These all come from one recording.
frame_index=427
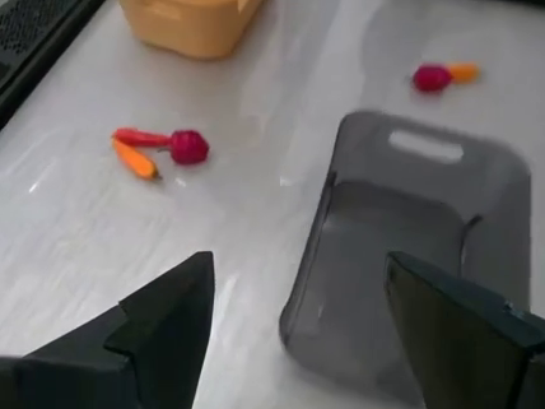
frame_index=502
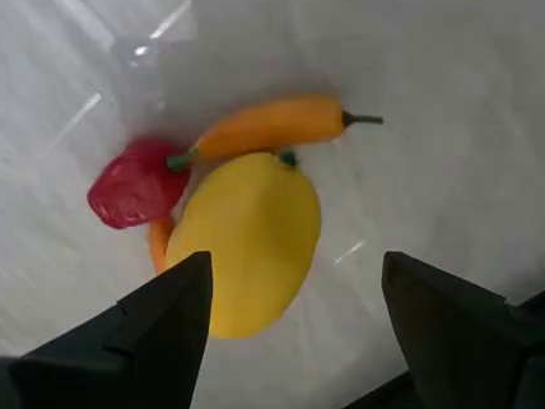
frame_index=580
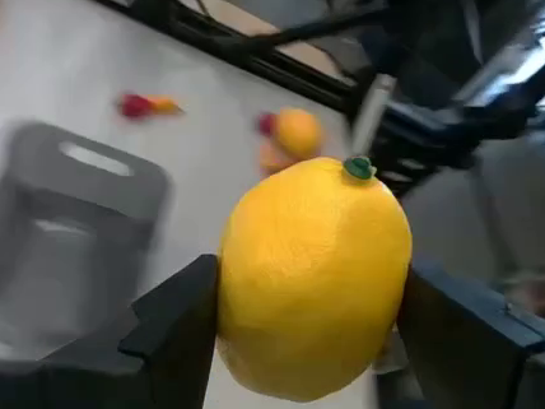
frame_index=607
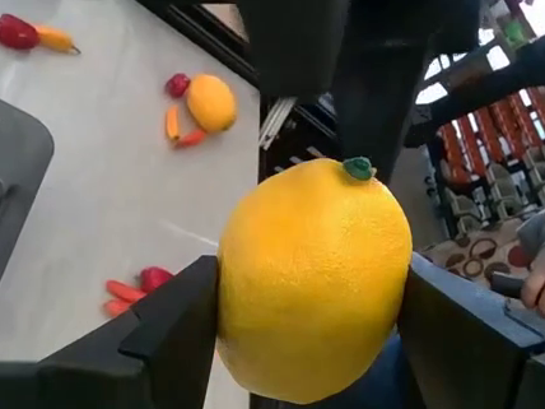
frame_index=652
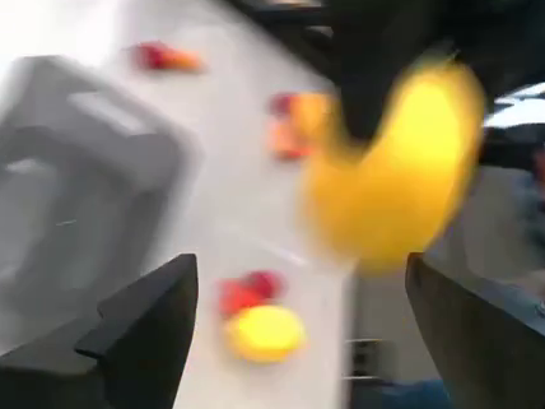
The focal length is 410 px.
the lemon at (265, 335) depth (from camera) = 366 millimeters.
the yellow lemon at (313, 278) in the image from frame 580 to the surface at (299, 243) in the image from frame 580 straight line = 8 millimeters.
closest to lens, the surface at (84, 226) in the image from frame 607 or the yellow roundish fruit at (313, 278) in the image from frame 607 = The yellow roundish fruit at (313, 278) in the image from frame 607.
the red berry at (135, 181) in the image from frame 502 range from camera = 136 millimeters.
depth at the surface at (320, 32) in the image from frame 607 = 72 millimeters.
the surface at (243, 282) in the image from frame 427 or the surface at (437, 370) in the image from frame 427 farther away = The surface at (243, 282) in the image from frame 427.
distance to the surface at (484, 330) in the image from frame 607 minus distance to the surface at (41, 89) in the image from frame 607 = -332 millimeters.
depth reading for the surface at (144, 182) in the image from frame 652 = 391 millimeters.
